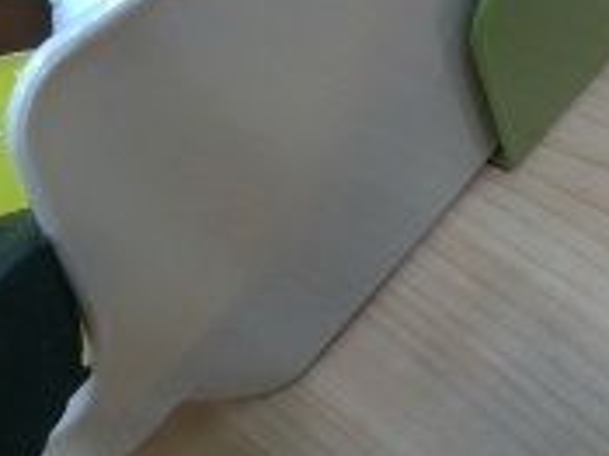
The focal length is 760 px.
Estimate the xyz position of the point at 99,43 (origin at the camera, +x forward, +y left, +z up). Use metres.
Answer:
(0.067, 0.018, 0.016)

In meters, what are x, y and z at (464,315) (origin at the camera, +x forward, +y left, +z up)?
(0.179, -0.038, -0.020)

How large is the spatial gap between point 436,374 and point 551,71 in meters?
0.080

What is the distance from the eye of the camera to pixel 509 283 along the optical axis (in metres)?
0.183

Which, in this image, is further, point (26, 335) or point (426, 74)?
point (426, 74)

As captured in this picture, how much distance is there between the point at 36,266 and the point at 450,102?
10.3cm

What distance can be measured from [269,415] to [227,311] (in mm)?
49

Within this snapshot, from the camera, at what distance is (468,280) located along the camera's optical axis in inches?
7.29

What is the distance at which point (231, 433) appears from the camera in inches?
6.56

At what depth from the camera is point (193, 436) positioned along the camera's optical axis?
0.167 m

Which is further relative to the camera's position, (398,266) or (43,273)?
(398,266)

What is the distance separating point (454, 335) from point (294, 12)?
110mm

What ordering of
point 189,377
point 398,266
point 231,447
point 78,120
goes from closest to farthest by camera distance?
point 78,120 → point 189,377 → point 231,447 → point 398,266

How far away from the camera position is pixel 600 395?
0.539 ft

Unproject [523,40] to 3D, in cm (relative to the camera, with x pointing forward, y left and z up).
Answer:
(16.0, -4.7, 4.0)

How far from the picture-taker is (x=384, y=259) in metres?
0.174

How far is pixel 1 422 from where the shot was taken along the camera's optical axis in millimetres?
73

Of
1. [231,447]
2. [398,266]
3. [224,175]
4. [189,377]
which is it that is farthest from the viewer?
[398,266]

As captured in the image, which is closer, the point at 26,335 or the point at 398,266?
the point at 26,335

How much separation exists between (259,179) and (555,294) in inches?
3.85

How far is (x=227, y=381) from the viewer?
0.143 meters

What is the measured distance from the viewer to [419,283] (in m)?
0.185
